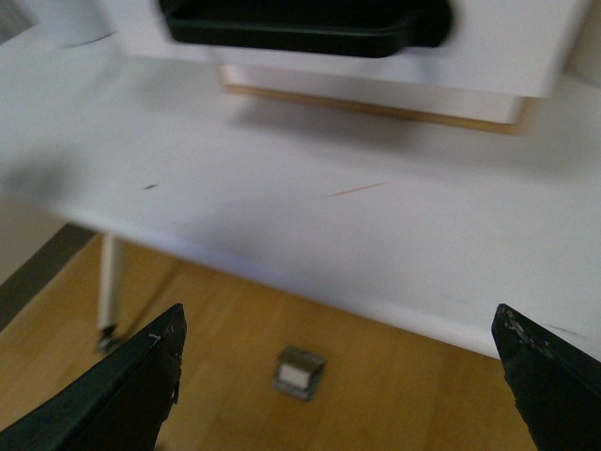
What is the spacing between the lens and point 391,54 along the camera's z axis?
196 mm

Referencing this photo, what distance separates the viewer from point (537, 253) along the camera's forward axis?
10.82 inches

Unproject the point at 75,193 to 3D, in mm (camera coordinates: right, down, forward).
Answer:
(-251, -41, 413)

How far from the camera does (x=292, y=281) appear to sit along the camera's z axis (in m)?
0.295

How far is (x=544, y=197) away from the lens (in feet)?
0.999

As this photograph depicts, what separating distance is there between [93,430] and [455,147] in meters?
0.362

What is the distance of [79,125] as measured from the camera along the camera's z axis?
505mm

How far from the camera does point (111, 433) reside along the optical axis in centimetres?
6.9

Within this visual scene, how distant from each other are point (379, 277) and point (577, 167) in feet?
0.663

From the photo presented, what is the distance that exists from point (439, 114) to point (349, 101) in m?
0.096

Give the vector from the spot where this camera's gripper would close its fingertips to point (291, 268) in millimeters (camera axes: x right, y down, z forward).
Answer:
(-15, 8, 202)

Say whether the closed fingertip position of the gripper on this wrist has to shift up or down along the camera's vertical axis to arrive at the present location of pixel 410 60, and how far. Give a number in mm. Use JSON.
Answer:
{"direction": "up", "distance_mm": 122}

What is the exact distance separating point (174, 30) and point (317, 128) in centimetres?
18.7

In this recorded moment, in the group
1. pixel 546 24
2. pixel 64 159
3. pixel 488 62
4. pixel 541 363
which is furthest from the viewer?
pixel 64 159

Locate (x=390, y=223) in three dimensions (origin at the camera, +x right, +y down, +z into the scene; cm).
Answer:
(7.5, -0.6, 31.4)

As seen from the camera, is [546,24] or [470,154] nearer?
[546,24]

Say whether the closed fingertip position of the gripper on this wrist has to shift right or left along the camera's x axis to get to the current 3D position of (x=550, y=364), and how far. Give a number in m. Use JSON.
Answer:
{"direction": "right", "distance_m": 0.045}

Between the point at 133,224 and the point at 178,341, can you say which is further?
the point at 133,224

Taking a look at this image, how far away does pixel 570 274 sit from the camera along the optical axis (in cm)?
26.1

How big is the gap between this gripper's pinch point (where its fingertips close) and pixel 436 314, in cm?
18.4

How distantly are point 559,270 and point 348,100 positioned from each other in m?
0.260

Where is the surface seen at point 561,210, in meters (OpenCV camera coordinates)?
(0.207, -0.015, 0.294)

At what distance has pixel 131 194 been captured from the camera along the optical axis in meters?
0.395

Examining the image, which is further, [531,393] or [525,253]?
[525,253]

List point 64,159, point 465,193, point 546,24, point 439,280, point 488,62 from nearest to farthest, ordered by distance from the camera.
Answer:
point 546,24
point 488,62
point 439,280
point 465,193
point 64,159

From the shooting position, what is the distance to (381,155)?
36.5cm

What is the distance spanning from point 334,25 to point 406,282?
178 mm
